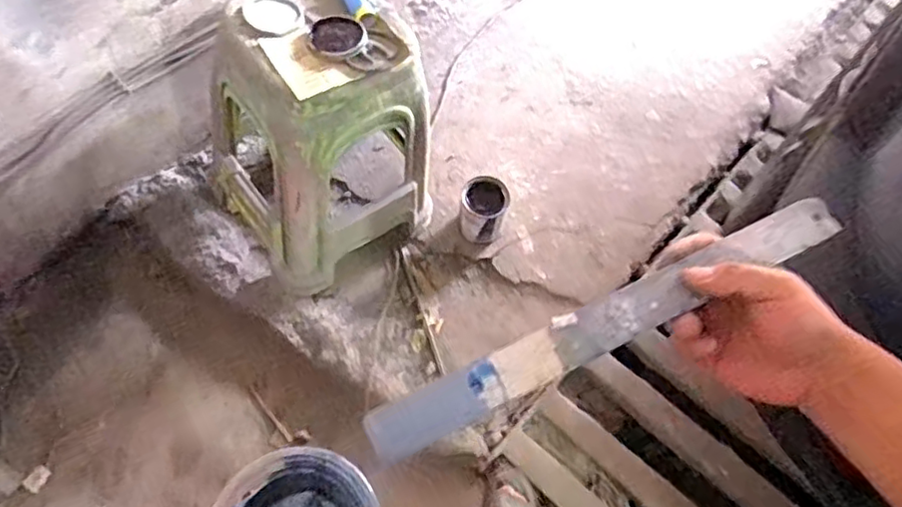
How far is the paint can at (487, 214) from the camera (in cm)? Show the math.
Endpoints: (484, 175), (484, 244)
True size: about 16.1 cm
Size in pixels = 244 - 175 = 69 px
Focal length: about 640 px
Distance = focal length * true size / size in pixels = 640 * 16.1 / 69 = 149.3 cm
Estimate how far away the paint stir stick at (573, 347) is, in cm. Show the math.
Endpoints: (370, 444), (827, 208)
True size: about 32.7 cm
Size in pixels = sqrt((827 - 370)^2 + (444 - 208)^2) = 514 px
Distance = focal length * true size / size in pixels = 640 * 32.7 / 514 = 40.7 cm
